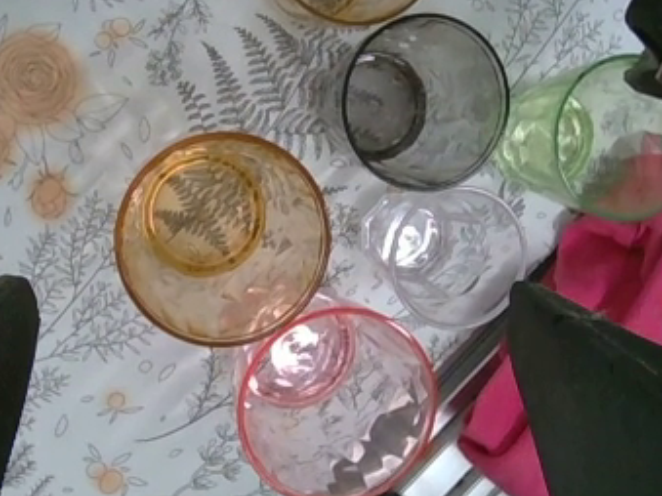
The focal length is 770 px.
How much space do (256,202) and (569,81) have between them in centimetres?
15.7

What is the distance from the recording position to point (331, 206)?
1.294 ft

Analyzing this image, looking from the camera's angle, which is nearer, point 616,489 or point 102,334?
point 616,489

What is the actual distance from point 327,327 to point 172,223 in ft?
0.316

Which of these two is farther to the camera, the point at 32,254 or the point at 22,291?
the point at 32,254

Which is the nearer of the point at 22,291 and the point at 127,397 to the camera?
the point at 22,291

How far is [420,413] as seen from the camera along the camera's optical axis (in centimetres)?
33.6

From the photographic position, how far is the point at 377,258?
405mm

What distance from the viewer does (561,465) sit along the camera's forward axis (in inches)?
4.94

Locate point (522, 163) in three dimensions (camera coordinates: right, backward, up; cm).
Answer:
(9.1, -37.6, 4.1)

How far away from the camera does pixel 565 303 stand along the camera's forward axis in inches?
5.10

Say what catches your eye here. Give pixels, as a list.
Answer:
- pink glass [338, 405]

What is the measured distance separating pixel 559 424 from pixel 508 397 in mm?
285

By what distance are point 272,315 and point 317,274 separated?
27 millimetres

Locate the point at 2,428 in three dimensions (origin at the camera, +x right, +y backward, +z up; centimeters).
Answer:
(-5.6, -12.8, -3.1)

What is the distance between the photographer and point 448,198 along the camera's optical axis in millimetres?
410

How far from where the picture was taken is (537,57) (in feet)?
1.348

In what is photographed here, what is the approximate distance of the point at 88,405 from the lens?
1.242ft
